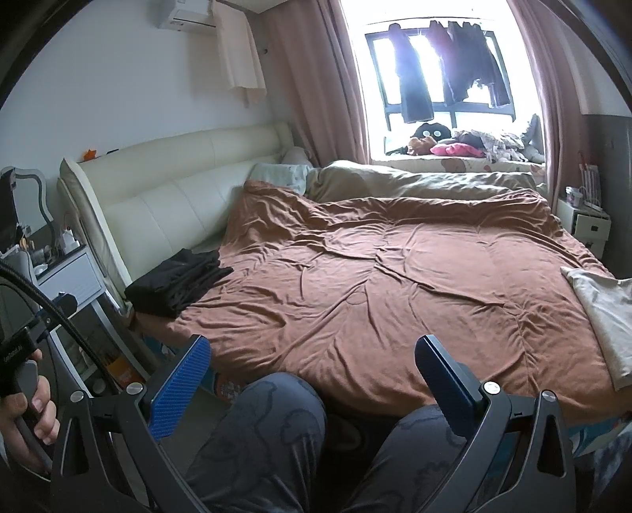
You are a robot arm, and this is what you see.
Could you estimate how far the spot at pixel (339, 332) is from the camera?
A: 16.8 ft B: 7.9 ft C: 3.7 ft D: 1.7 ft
D
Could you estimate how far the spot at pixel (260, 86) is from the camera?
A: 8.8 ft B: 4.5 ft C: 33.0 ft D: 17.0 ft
B
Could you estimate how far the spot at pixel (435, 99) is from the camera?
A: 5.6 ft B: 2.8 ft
A
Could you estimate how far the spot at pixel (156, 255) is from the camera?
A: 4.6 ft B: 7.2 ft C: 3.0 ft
C
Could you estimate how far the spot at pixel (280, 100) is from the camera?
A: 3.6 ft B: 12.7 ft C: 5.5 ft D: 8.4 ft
C
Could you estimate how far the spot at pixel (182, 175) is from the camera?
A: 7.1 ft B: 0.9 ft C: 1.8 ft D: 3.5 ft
D
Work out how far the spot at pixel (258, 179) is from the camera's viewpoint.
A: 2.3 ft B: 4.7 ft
B
